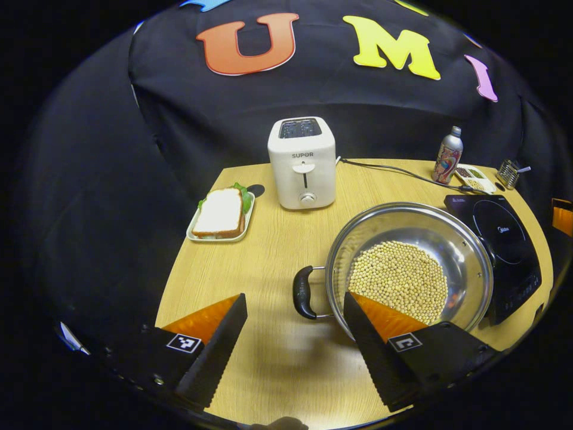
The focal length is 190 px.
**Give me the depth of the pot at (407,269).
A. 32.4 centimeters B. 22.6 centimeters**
B.

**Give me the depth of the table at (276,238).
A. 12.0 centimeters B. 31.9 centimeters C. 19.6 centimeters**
B.

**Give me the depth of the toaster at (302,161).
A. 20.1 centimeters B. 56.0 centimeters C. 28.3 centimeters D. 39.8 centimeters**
C.

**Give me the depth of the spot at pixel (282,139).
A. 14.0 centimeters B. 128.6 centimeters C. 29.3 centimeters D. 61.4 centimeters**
C.

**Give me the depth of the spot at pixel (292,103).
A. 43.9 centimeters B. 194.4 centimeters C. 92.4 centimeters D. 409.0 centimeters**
A.

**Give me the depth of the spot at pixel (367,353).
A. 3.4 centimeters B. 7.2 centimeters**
B.

